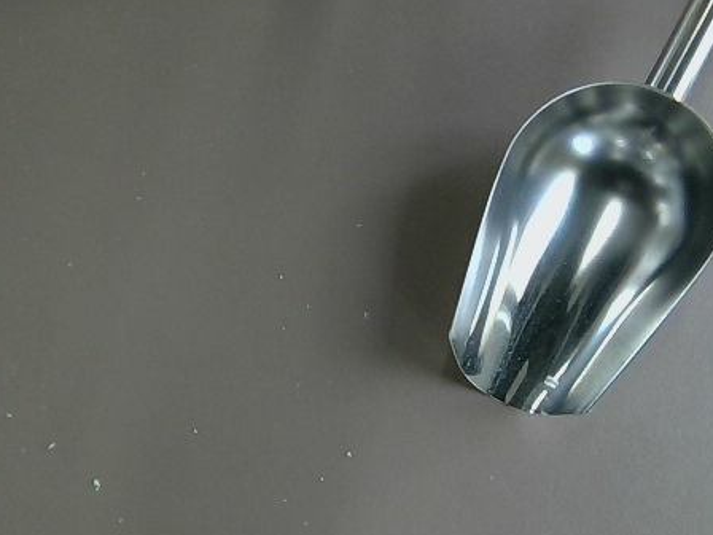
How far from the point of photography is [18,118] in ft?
1.21

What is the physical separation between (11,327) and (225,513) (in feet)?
0.43

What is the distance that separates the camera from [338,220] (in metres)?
0.35

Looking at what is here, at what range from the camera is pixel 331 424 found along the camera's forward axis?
0.33m

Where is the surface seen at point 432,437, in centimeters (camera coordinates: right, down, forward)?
(3.4, 7.6, 32.8)

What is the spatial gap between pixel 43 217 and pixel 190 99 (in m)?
0.09

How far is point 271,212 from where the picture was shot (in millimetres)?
351

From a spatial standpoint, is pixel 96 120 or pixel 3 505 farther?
pixel 96 120

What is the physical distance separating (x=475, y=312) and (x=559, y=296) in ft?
0.12

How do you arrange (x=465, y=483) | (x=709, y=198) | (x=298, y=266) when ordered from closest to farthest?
(x=709, y=198)
(x=465, y=483)
(x=298, y=266)

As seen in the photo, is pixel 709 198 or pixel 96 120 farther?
pixel 96 120

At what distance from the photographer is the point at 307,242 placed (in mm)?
348

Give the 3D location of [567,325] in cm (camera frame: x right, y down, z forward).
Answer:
(9.2, 2.5, 31.4)

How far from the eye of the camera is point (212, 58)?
367mm

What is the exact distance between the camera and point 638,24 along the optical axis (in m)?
0.36

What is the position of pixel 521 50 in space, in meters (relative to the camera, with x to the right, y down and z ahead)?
(0.080, -0.106, 0.357)

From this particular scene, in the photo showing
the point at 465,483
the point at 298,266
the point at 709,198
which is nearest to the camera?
the point at 709,198

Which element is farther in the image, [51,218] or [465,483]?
[51,218]

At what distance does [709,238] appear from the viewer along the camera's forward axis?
0.30m

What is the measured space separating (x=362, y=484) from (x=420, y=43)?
0.21m

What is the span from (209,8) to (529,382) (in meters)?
0.24

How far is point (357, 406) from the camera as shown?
33.3cm

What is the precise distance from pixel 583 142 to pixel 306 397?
16.7cm
